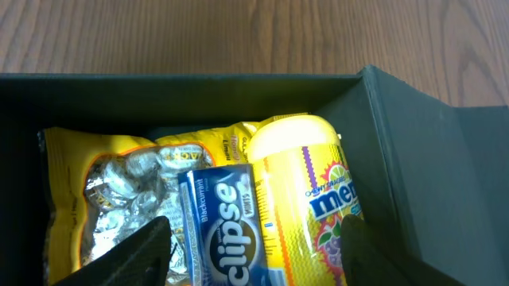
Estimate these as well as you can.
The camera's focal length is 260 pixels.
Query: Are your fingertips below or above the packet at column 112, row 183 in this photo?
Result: The fingertips appear below the packet at column 112, row 183 in the photo.
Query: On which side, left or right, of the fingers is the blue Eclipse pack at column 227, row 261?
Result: Hmm, left.
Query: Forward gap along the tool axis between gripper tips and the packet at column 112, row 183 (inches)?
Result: Roughly 2 inches ahead of the tips.
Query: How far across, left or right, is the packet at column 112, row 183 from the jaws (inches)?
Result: 3 inches left or so.
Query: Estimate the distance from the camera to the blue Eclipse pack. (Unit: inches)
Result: Estimated at 5 inches.
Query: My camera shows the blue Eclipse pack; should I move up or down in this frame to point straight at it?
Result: Should be down.
